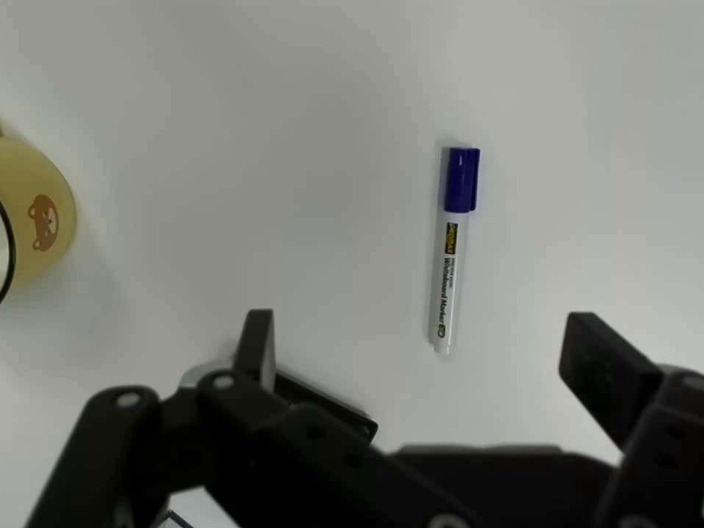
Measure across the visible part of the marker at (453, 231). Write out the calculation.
Actual size ≈ 13.0 cm
Endpoints: (436, 351), (466, 148)
Size in pixels = √((466 - 436)² + (351 - 148)²) = 205 px
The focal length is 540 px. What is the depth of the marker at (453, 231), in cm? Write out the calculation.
Distance = focal length × actual size / size in pixels = 540 × 13.0 / 205 = 34.2 cm
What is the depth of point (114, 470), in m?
0.089
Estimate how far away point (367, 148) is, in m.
0.323
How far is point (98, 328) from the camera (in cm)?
35.4
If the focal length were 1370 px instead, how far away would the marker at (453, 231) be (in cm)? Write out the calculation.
Distance = focal length × actual size / size in pixels = 1370 × 13.0 / 205 = 86.9 cm
